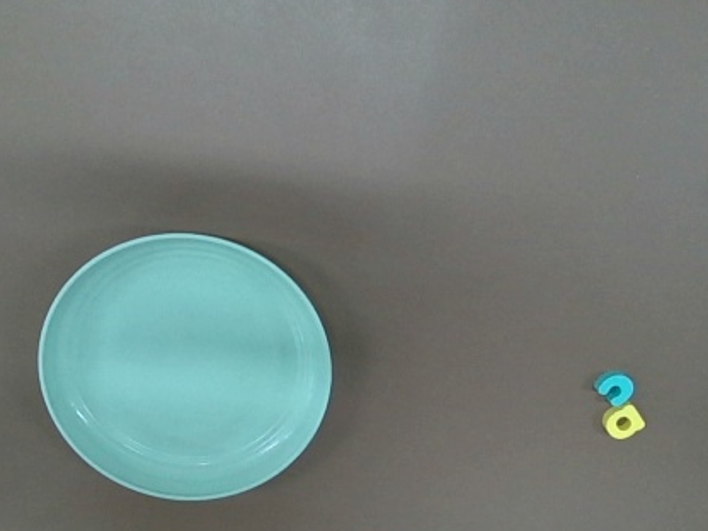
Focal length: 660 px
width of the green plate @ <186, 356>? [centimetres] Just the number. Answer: 20
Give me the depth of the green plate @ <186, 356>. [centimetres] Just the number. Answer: 46
